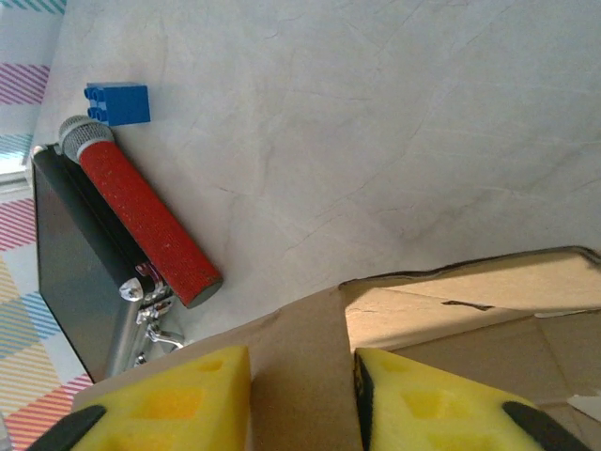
**Question:** A horizontal line sweeps down the photo from the top edge. Which of the blue brick at x=119, y=103 or the red microphone does it touch first?
A. the red microphone B. the blue brick
**Answer:** B. the blue brick

**Question:** Counting pixel rows from the top of the image, which of the red microphone or the blue brick at x=119, y=103 has the lower row index?
A. the blue brick B. the red microphone
**Answer:** A. the blue brick

